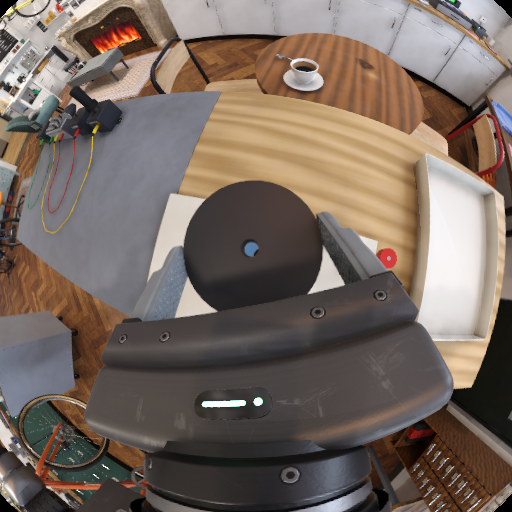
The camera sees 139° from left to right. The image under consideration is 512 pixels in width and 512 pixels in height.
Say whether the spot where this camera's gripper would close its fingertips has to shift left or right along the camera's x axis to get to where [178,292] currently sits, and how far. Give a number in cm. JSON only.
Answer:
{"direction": "left", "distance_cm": 4.6}

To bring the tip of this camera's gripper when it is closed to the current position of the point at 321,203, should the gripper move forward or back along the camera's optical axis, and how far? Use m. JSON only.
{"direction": "forward", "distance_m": 0.239}

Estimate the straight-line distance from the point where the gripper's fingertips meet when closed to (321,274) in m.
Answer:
0.256

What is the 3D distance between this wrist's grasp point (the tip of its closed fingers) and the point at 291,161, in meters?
0.321

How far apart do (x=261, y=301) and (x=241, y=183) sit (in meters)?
0.085

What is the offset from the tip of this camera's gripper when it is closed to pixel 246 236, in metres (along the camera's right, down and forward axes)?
(-0.002, -0.002, -0.008)

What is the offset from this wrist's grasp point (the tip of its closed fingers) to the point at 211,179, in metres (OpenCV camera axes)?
(-0.090, -0.151, 0.268)

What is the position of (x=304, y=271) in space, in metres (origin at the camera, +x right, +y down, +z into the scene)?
(0.033, 0.010, 0.138)

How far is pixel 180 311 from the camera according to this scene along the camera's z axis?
39.8 cm

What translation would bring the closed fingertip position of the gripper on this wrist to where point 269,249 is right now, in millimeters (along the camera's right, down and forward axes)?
(14, 7, -10)

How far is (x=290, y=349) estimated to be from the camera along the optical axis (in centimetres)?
5.1

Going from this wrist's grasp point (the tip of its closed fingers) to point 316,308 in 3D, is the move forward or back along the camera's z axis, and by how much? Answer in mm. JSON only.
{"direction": "back", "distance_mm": 93}

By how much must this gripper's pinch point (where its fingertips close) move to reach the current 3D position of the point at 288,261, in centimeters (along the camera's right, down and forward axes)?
(2.6, 1.5, -1.2)

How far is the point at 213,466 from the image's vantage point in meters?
0.023

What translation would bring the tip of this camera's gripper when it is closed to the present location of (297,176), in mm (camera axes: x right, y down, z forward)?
(88, -149, 248)

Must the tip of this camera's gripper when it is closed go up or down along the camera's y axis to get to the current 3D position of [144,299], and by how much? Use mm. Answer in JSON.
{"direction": "down", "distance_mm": 35}

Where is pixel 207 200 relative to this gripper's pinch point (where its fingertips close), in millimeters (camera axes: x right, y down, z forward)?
(-31, -30, -3)

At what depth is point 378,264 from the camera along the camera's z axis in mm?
84

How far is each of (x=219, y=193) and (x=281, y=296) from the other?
86 millimetres

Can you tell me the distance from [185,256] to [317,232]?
0.095 m
